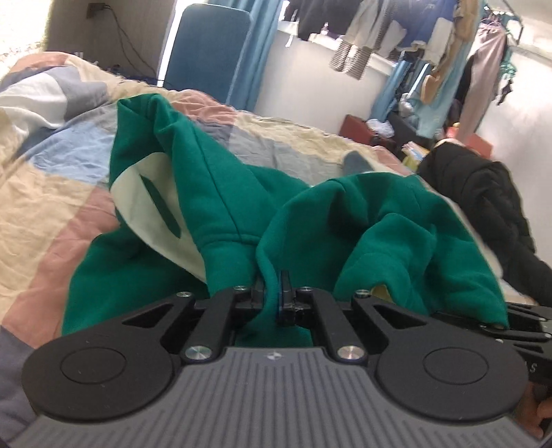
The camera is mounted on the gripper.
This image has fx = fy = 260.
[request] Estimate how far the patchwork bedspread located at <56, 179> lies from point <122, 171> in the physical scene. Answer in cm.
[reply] Around 20.2 cm, point to point.
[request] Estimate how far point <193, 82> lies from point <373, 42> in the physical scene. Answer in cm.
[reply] Around 113.9 cm, point to point.
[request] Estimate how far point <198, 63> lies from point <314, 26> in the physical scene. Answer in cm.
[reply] Around 61.5 cm, point to point.
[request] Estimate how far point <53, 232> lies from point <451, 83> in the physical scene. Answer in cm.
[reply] Around 192.3 cm, point to point.
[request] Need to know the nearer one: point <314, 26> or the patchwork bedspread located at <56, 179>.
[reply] Going with the patchwork bedspread located at <56, 179>.
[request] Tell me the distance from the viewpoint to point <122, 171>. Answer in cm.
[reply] 25.1 cm or so.
